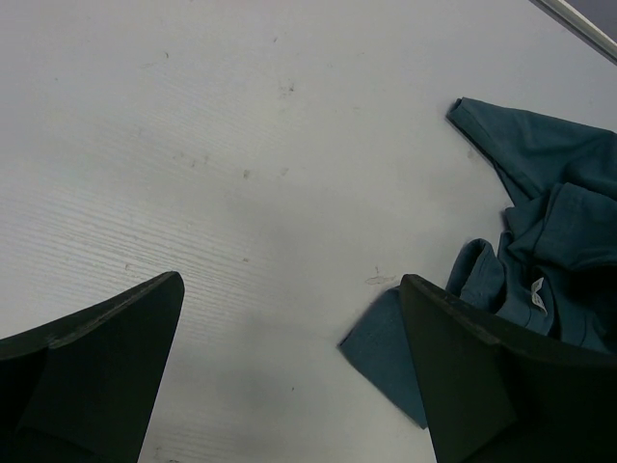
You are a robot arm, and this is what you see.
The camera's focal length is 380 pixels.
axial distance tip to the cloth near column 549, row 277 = 9.9 cm
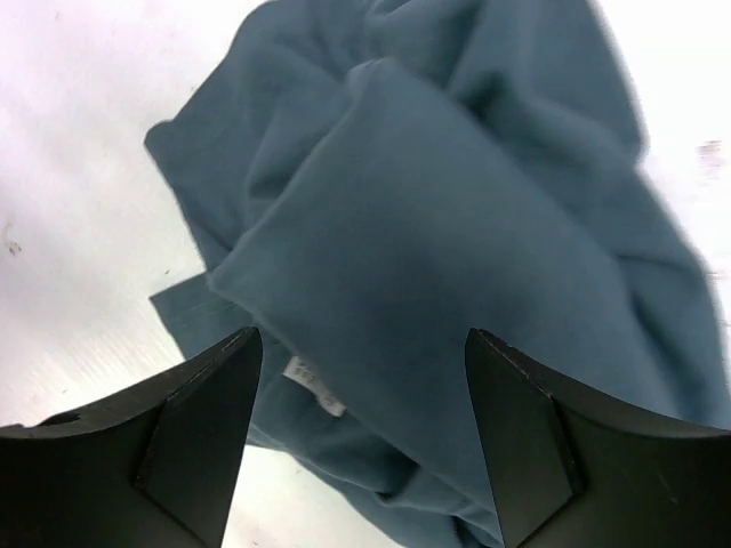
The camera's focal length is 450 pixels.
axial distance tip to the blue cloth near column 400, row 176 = 3.6 cm
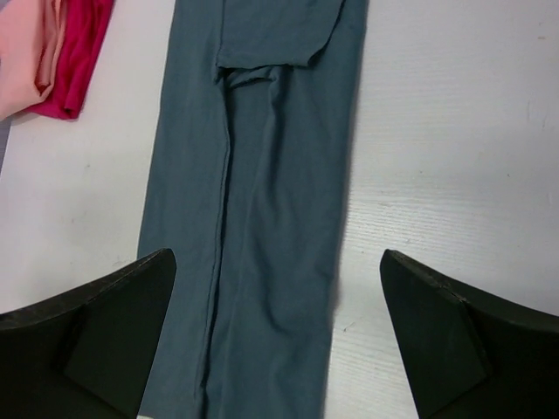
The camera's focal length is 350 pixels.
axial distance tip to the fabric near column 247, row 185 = 16.8 cm
